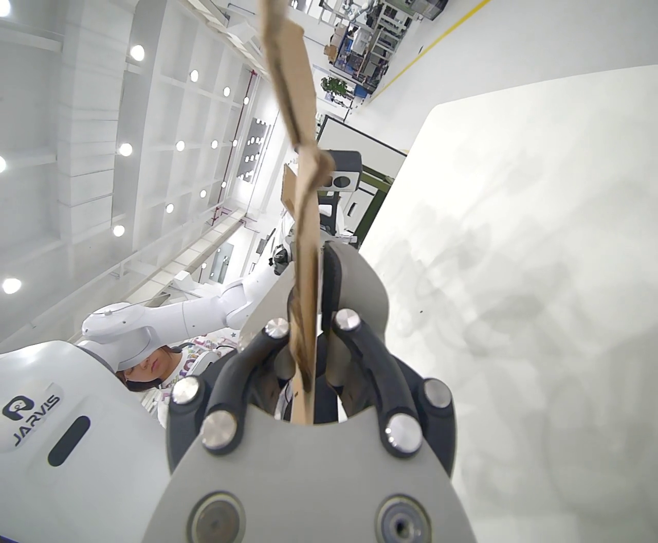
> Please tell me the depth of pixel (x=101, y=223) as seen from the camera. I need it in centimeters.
Roughly 424.0 cm.
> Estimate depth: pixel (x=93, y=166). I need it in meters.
Roughly 3.780 m.
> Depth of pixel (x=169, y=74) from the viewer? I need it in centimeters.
Roughly 392.3 cm.
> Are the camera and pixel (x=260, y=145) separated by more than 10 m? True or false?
False.
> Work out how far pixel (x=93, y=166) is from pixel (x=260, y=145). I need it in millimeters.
Roughly 3489 mm.
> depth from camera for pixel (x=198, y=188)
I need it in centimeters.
Roughly 593.7 cm.
